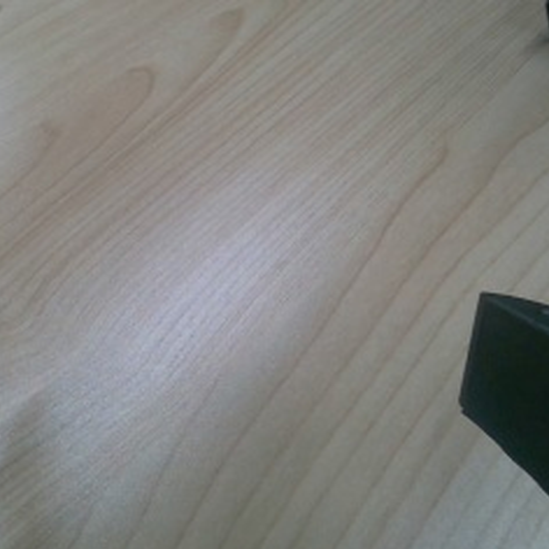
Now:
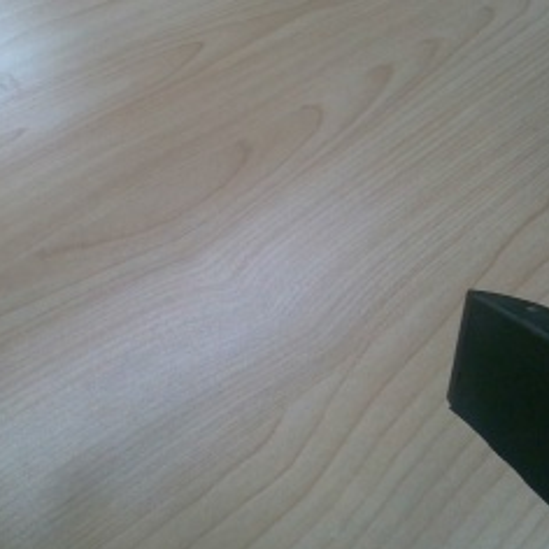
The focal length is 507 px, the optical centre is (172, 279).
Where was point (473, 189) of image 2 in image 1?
[349, 149]
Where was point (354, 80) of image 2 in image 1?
[196, 31]
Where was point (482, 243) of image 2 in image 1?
[364, 217]
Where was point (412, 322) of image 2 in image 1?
[277, 338]
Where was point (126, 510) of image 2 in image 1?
out of view
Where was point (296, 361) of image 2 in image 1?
[114, 420]
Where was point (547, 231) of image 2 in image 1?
[445, 191]
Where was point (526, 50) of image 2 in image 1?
out of view
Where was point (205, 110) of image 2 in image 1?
out of view
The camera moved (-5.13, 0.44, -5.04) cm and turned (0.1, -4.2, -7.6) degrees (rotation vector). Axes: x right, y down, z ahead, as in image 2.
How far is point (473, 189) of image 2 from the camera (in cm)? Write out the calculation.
Match in image 1: (349, 149)
Lens distortion: small
With the camera's turn undone = (349, 149) rotated by (-0.1, 4.2, 7.6) degrees = (408, 174)
Disparity in x = 408 - 473 = -65 px
Pixels from centre = 408 - 172 = 236 px
Depth = (focal length × move right - pixels from centre × move ahead) / disparity = (507 × (-5.13) - 236 × (-5.04)) / (-65) = (-2600.91 - (-1189.44)) / (-65) = -1411.47 / (-65) = 21.7 cm
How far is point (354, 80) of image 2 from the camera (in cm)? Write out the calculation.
Match in image 1: (196, 31)
Lens distortion: small
With the camera's turn undone = (196, 31) rotated by (-0.1, 4.2, 7.6) degrees = (266, 38)
Disparity in x = 266 - 354 = -88 px
Pixels from centre = 266 - 172 = 94 px
Depth = (focal length × move right - pixels from centre × move ahead) / disparity = (507 × (-5.13) - 94 × (-5.04)) / (-88) = (-2600.91 - (-473.76)) / (-88) = -2127.15 / (-88) = 24.2 cm
